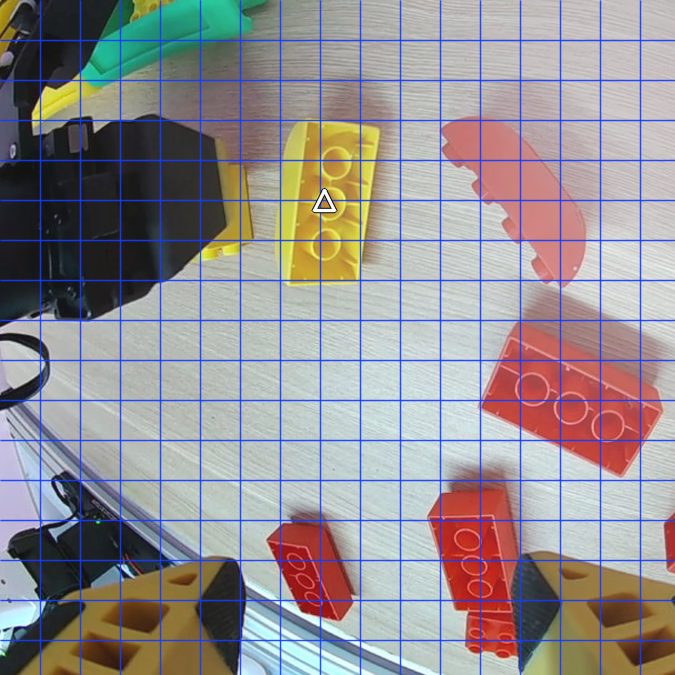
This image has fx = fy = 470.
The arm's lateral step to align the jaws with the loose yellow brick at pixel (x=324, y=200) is 20 mm left.
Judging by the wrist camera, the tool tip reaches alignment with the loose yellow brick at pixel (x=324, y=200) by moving up.
